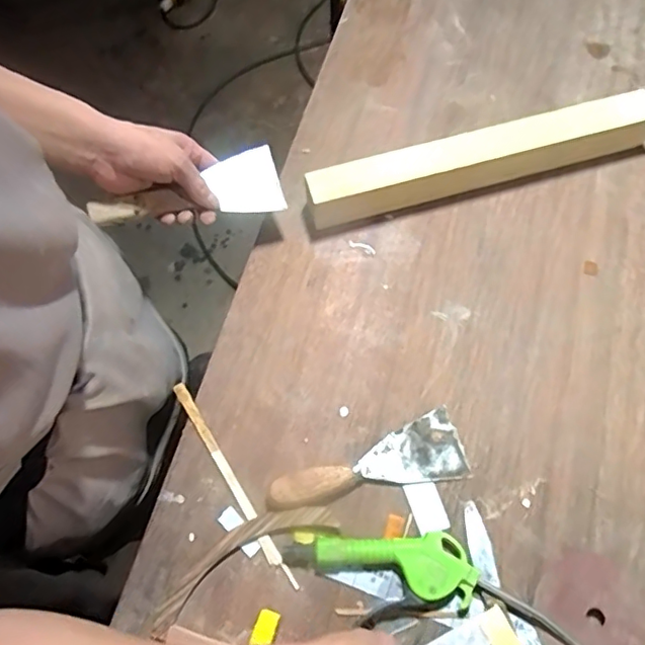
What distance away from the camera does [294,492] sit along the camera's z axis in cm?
51.6

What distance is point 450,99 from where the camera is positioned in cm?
71.7

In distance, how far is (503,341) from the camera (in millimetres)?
594

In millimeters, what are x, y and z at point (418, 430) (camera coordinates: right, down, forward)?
(92, 104, 551)

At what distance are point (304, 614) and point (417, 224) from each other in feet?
1.335

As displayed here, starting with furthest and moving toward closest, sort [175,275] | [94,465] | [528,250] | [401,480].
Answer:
1. [175,275]
2. [528,250]
3. [401,480]
4. [94,465]

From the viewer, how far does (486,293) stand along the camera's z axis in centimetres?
61.6

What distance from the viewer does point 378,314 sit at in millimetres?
603

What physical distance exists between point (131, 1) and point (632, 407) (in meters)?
2.414

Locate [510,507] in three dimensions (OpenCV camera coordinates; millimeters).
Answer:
(173, 170, 526)

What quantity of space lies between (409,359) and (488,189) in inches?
8.89

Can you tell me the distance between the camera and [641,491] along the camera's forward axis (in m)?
0.532

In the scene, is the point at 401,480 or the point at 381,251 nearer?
the point at 401,480

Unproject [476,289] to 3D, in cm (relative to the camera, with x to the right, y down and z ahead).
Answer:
(16.6, -3.6, 61.8)

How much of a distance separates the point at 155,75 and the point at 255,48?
14.06 inches

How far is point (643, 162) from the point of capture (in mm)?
672

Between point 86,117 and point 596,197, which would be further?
point 596,197

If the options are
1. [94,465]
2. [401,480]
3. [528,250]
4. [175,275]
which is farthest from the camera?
[175,275]

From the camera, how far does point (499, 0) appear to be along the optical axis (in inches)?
31.39

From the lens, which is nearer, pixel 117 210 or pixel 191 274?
pixel 117 210

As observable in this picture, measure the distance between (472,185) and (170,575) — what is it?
0.506 meters

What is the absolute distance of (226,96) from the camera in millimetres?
1839

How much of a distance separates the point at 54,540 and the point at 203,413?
16.5 cm
